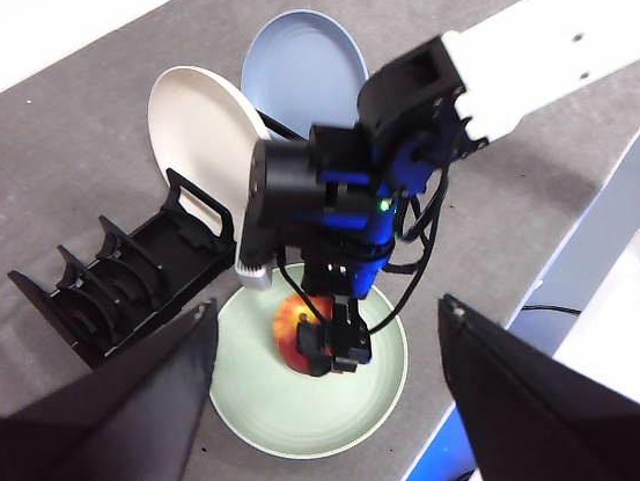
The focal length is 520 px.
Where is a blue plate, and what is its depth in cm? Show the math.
Position in the image: (304, 62)
Opposite edges: (281, 125), (334, 20)
Size in pixels = √((334 − 281)² + (125 − 20)²) = 118 px
True size ≈ 15.1 cm
Depth = focal length × true size ÷ size in pixels = 520 × 15.1 ÷ 118 = 66.5 cm
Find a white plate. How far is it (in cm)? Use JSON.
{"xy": [199, 132], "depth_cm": 59.8}
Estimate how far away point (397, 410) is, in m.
0.512
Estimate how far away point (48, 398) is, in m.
0.085
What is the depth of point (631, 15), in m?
0.291
